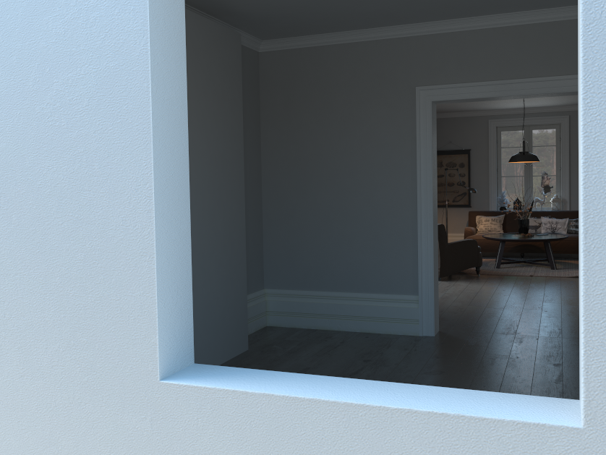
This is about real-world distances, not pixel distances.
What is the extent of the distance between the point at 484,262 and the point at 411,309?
5.23 m

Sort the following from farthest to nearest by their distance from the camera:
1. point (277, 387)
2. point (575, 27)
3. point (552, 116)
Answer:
1. point (552, 116)
2. point (575, 27)
3. point (277, 387)

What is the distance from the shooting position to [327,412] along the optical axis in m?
1.76

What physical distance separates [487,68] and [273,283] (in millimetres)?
2780

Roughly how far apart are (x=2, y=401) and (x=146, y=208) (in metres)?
0.89

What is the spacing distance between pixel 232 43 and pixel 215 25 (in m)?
0.28

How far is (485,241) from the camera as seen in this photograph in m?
11.2

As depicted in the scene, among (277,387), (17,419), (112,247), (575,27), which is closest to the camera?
(277,387)

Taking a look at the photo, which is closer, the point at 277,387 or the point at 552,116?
the point at 277,387

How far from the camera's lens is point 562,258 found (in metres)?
11.1

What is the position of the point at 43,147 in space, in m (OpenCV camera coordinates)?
(-0.84, -0.26, 2.07)

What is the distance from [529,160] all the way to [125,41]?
897cm

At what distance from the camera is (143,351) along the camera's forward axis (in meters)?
1.97

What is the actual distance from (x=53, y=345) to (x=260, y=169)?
167 inches

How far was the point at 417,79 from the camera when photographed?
5.61 meters

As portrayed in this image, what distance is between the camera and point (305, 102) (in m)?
6.01

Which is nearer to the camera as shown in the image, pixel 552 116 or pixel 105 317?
pixel 105 317

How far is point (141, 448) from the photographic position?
6.56 ft

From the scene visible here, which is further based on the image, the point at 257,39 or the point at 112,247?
the point at 257,39

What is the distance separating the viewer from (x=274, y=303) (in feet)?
20.4

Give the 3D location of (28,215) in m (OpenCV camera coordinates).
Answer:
(-0.90, -0.04, 2.11)

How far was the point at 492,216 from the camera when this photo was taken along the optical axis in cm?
1175

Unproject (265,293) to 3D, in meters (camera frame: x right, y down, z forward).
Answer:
(-0.36, 0.64, 6.27)
